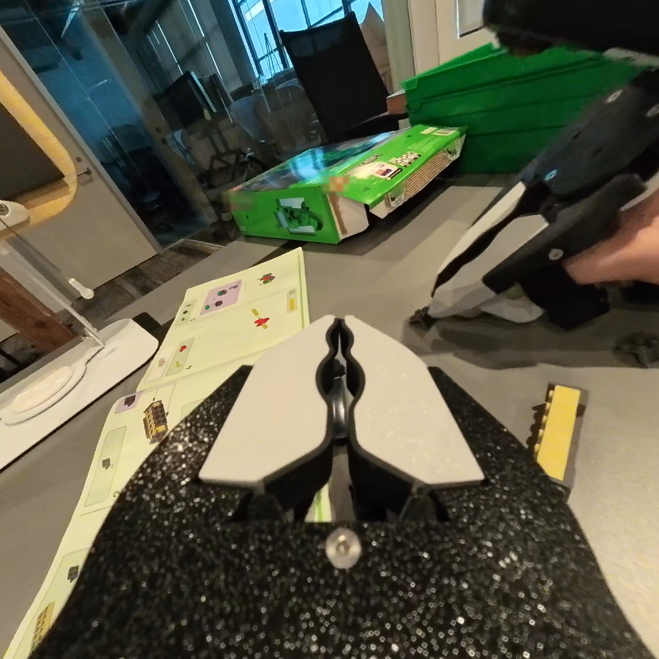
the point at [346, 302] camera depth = 29.6 centimeters.
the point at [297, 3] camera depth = 406.2 centimeters.
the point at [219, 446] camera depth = 7.1 centimeters.
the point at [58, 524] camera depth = 20.4 centimeters.
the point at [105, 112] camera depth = 312.0 centimeters.
